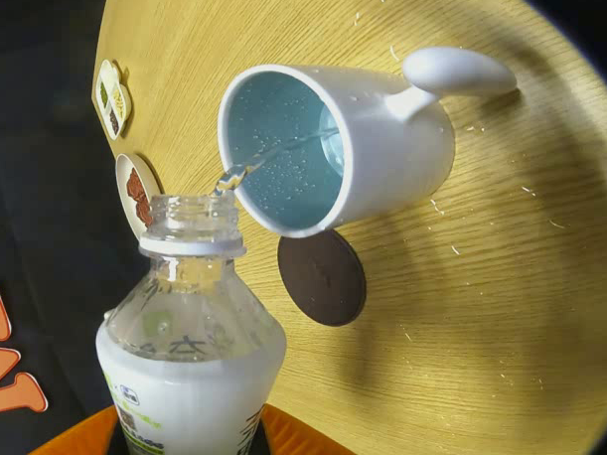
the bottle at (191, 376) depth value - 69 mm
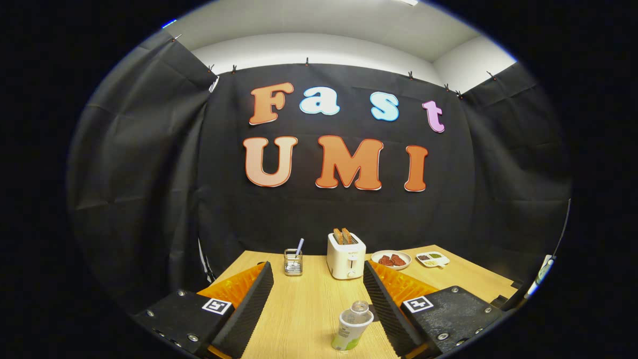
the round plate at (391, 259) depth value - 653 mm
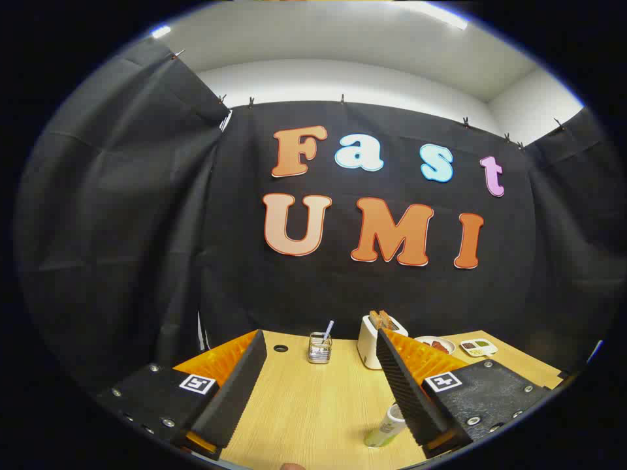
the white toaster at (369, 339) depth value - 570 mm
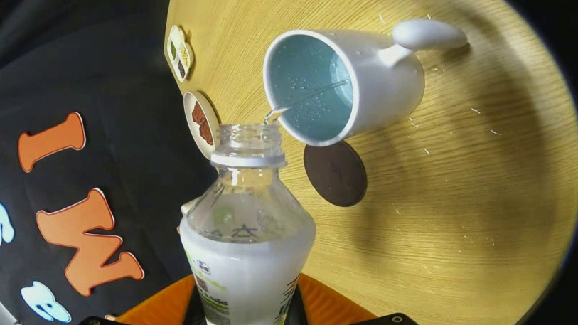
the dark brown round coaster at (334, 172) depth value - 279 mm
